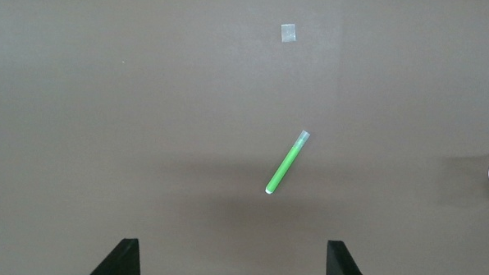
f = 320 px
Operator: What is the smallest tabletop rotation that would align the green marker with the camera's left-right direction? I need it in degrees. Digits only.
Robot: 58
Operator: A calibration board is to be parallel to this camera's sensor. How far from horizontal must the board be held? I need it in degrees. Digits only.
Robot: 10
